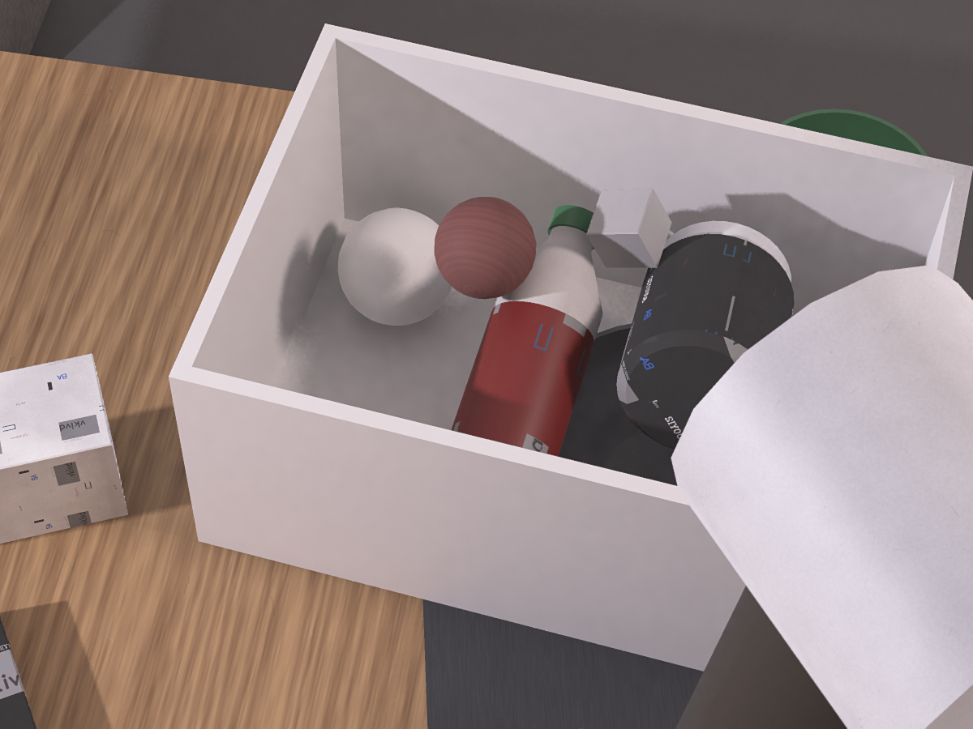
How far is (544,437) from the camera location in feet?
3.649

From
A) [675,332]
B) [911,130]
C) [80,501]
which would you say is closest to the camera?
[675,332]

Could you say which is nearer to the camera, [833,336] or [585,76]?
[833,336]

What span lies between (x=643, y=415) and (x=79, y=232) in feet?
1.362

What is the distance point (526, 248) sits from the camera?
1117mm

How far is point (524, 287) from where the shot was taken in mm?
1142

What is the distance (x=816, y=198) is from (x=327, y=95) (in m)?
0.292

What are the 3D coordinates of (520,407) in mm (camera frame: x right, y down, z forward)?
(19, 23, 1110)

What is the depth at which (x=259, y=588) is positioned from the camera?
1.169m

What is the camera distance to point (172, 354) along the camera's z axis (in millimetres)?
1260

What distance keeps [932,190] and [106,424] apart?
0.482 m

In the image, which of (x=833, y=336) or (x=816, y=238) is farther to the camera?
(x=816, y=238)

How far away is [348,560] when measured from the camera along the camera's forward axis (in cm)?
115.4

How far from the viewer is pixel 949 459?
1.609 ft

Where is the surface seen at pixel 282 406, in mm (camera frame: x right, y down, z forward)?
(-104, 21, 1038)

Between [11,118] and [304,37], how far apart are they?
1.112 metres

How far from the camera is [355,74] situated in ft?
3.948
